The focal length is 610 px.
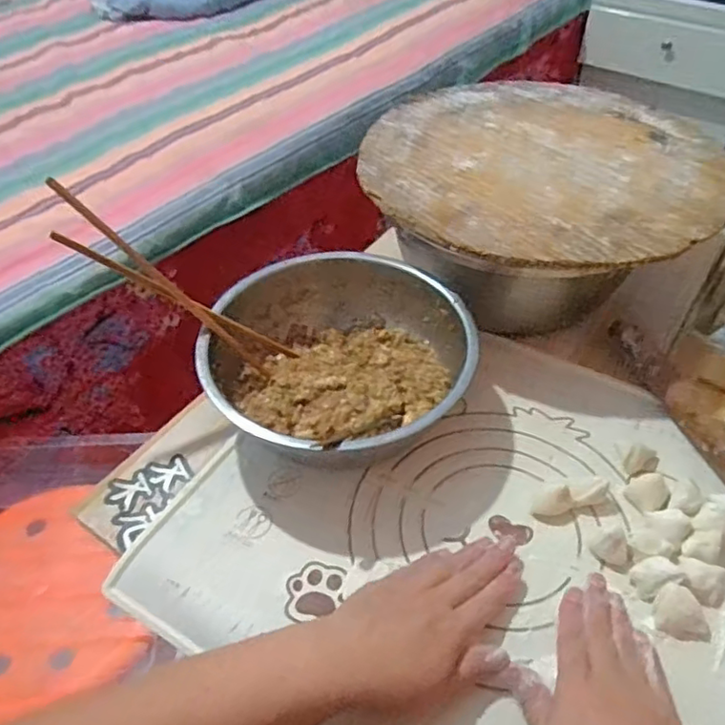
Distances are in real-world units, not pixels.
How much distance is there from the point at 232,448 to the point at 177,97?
82.3 cm

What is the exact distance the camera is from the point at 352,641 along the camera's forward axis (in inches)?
13.76

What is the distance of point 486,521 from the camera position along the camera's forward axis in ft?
1.568

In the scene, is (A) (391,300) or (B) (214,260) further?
(B) (214,260)

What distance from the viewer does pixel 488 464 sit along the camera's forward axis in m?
0.517

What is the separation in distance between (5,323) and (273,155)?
0.477 meters

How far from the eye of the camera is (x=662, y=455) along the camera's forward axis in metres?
0.521

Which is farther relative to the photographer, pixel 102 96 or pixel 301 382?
pixel 102 96

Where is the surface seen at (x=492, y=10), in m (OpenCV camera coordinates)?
(0.297, -0.801, 1.425)

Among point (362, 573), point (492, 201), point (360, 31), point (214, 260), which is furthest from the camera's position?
point (360, 31)

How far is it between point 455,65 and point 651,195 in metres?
0.891

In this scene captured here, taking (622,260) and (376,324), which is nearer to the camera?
(622,260)

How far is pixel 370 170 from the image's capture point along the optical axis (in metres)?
0.610

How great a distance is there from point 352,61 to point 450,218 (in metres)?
0.843

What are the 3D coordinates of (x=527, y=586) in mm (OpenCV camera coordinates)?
(120, 164, 440)

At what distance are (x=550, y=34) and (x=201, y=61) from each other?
913mm

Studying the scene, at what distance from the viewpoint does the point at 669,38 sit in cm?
155.9

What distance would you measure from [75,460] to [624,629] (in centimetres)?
75.0

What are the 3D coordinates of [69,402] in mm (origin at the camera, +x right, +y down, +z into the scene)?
(-412, 57, 847)

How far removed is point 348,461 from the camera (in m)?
0.520

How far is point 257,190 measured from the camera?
38.90 inches

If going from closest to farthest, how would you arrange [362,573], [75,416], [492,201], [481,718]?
[481,718], [362,573], [492,201], [75,416]

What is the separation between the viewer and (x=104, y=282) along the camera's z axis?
827mm
